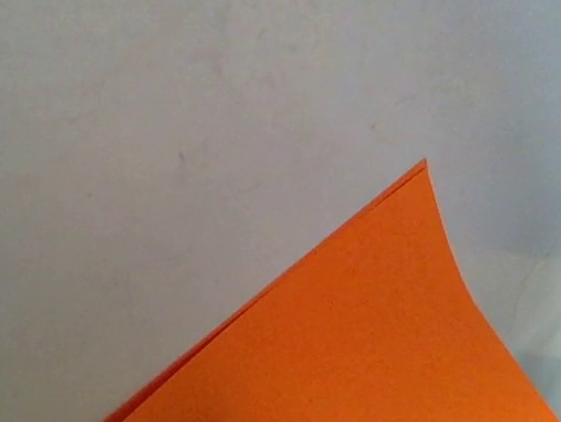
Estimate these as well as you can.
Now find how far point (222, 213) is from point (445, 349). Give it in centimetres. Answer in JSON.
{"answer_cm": 7.8}
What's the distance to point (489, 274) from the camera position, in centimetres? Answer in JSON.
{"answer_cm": 15.4}
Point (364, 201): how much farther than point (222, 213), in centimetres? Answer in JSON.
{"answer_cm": 2.5}
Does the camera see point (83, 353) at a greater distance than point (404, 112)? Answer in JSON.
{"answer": false}
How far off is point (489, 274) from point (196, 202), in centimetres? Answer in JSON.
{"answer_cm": 10.0}
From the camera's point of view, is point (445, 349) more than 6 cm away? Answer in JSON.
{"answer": true}
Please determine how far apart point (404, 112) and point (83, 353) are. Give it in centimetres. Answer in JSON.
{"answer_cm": 7.4}
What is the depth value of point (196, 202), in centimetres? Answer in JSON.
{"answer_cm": 7.9}
